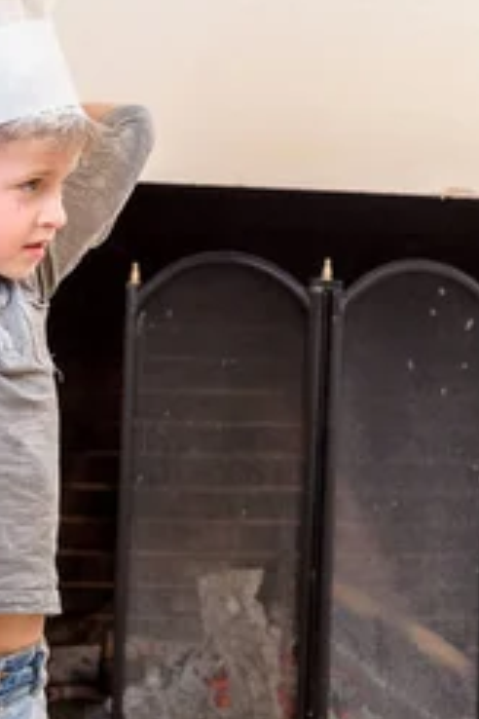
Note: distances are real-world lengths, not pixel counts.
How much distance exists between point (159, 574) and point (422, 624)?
320 millimetres

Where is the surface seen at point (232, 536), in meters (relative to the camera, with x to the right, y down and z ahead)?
(-0.01, 0.21, 3.34)

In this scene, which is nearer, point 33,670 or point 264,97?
point 33,670

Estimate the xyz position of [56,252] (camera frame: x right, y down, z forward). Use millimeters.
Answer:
(-174, -101, 2665)

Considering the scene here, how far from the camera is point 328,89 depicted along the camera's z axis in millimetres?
3319

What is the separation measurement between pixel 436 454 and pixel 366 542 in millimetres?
134

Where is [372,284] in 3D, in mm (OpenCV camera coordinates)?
(157, -87, 3309)

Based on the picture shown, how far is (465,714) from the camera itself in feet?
10.9

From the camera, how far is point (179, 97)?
330cm

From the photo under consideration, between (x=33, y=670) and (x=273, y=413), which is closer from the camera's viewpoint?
(x=33, y=670)

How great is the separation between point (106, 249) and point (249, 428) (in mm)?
501

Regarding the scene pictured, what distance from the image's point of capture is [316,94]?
3.32m

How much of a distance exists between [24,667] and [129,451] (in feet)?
2.63

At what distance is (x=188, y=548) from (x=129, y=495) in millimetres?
97

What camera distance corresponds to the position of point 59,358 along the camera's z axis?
3.76 metres

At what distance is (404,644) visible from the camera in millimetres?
3330

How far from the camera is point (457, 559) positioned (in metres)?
3.34

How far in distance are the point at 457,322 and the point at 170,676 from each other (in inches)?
21.4

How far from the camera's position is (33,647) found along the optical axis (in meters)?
2.55

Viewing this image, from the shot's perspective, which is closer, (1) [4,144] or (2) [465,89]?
(1) [4,144]

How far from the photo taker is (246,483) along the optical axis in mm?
3332
